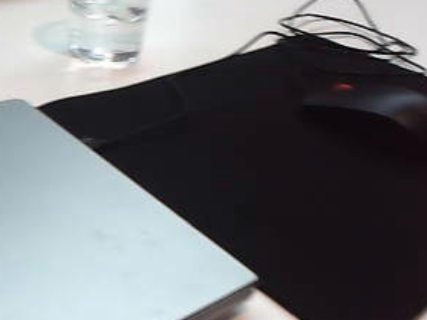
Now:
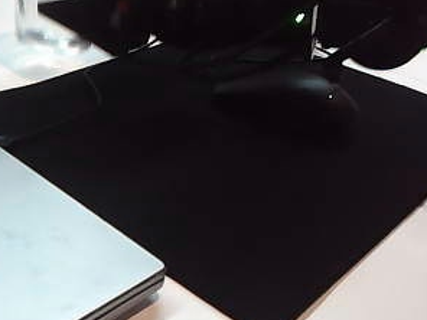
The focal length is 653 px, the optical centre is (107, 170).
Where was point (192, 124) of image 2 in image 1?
[280, 135]
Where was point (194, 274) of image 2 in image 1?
[283, 289]
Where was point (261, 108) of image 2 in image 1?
[353, 122]
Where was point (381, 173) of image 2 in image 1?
out of view
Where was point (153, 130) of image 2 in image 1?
[240, 139]
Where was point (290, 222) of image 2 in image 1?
[385, 241]
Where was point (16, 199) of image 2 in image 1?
[107, 202]
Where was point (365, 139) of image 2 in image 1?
out of view
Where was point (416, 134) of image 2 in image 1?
out of view
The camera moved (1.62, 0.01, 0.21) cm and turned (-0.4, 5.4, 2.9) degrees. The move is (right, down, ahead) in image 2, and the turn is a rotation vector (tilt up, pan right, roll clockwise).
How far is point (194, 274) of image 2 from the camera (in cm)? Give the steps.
Same point in image 1: (283, 289)
Lens distortion: small
Corrected for the turn = (283, 289) rotated by (0.4, -5.4, -2.9) degrees = (224, 275)
Disparity in x = 224 - 194 = 30 px
Pixels from centre = 224 - 107 = 117 px
Depth = (focal length * move right - pixels from centre * move ahead) / disparity = (653 * 1.62 - 117 * 0.21) / 30 = (1057.86 - 24.57) / 30 = 1033.29 / 30 = 34.4 cm
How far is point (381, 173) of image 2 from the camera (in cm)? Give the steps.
Same point in image 1: out of view, so can't triangulate
Estimated depth ≈ 45.4 cm
